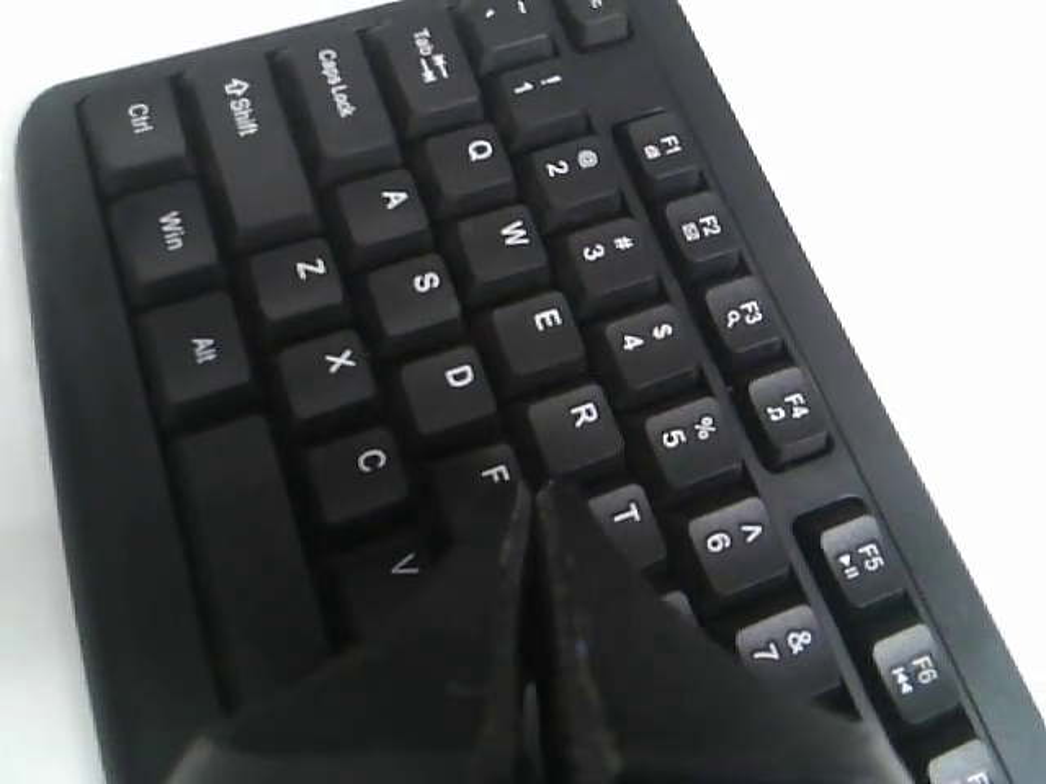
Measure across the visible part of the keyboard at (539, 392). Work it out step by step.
True size ≈ 15.1 cm
Edge pixels: (43, 392), (873, 392)
Size in the image = 873 - 43 = 830 px
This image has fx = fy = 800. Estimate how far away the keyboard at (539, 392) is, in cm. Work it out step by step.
Distance = focal length × true size / size in the image = 800 × 15.1 / 830 = 14.6 cm
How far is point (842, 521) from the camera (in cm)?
14.2
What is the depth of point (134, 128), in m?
0.155
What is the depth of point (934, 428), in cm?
17.6
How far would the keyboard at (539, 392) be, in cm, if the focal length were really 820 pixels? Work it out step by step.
Distance = focal length × true size / size in the image = 820 × 15.1 / 830 = 14.9 cm
